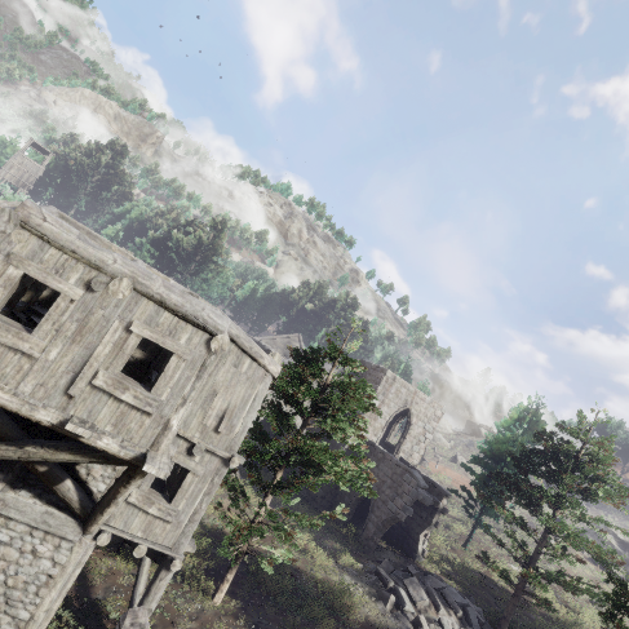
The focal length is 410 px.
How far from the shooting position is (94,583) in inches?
531

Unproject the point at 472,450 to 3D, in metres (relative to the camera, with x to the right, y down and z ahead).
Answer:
(30.13, 25.74, 79.91)

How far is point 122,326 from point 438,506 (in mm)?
22114

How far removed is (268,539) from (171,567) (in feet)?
34.5

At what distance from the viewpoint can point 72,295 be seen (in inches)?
309

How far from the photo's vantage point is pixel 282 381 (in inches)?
560

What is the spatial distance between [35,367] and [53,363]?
11.1 inches

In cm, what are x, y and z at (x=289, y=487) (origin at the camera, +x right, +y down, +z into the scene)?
(-76, 537, 1323)

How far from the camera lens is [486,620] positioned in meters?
20.0

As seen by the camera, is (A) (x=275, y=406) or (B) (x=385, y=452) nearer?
(A) (x=275, y=406)

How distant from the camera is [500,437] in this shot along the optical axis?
93.5 feet

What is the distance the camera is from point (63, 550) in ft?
32.9

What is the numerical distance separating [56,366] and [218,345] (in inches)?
117

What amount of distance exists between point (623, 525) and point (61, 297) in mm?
78999

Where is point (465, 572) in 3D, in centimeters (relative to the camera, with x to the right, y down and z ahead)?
(886, 1505, 2490)

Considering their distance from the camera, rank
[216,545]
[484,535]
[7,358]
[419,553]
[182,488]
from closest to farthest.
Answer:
1. [7,358]
2. [182,488]
3. [216,545]
4. [419,553]
5. [484,535]

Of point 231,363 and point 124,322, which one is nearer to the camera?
point 124,322

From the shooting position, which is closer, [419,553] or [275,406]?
[275,406]

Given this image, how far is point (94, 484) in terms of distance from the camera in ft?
33.5

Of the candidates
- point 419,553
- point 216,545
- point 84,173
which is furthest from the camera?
point 84,173

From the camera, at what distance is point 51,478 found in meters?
9.18

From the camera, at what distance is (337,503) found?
26.6 meters

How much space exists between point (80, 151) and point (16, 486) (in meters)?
68.8
